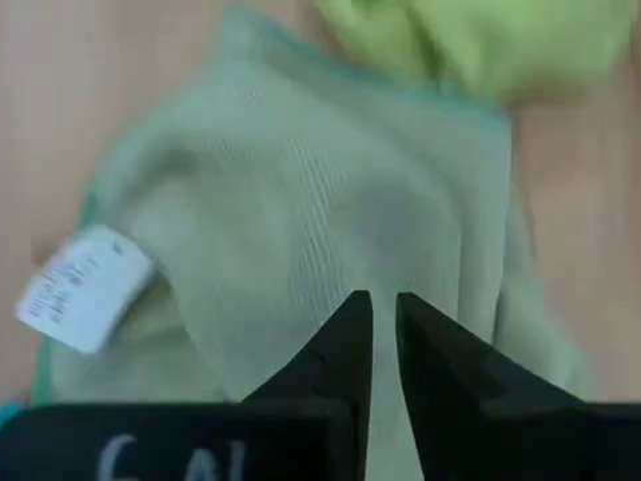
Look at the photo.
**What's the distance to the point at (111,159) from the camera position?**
Looks like 19.4 centimetres.

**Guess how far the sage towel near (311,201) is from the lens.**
That's 15.2 centimetres.

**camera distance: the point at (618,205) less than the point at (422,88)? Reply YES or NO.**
NO.

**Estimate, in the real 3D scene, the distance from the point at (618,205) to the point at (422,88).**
approx 12.8 centimetres

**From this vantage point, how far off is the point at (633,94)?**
About 22.2 centimetres.

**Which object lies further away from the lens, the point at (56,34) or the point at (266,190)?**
Probably the point at (56,34).

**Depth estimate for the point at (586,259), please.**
22.0 centimetres from the camera.

